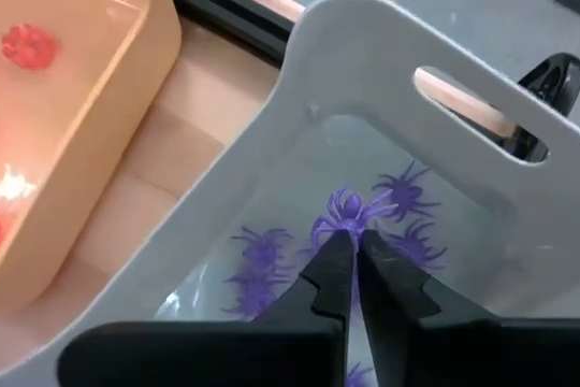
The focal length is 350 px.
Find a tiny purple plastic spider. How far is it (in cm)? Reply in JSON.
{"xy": [354, 372], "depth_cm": 16.4}
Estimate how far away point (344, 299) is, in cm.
6.5
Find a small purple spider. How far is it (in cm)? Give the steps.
Location: (407, 243)
Edge pixels: (408, 227), (430, 269)
Apparent size = √((430 − 408)² + (269 − 227)²) = 47 px
True size ≈ 2.3 cm
Depth = focal length × true size / apparent size = 350 × 2.3 / 47 = 17.1 cm
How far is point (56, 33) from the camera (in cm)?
19.4
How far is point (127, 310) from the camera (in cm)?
13.8
